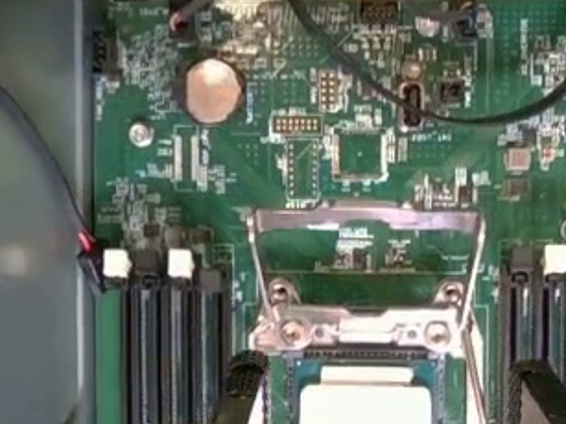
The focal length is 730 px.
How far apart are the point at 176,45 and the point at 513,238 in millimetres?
127

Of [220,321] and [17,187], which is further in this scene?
[220,321]

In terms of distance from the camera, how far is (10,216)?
0.646 feet

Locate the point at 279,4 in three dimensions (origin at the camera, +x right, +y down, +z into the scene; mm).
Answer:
(-1, -68, 234)

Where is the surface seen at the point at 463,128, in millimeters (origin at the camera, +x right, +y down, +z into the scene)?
(59, -27, 231)

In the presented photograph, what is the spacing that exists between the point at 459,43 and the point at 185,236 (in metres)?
0.110

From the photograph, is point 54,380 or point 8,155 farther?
point 54,380

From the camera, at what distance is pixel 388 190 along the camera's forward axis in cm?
23.6

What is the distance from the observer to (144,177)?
24.5 cm

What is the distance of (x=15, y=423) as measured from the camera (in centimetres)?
20.5

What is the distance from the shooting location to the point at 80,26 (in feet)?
0.768

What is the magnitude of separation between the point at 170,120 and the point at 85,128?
1.08 inches

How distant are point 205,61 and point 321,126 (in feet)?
0.140

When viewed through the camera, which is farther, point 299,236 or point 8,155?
point 299,236

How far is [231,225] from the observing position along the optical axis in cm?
24.3

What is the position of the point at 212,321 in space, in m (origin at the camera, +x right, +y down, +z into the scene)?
(-0.022, 0.035, 0.242)

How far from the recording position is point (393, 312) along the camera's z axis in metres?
0.233

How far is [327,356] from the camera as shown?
23.9cm

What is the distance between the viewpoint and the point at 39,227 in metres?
0.214

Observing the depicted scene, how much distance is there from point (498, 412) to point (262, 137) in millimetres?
118

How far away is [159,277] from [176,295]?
0.012 metres
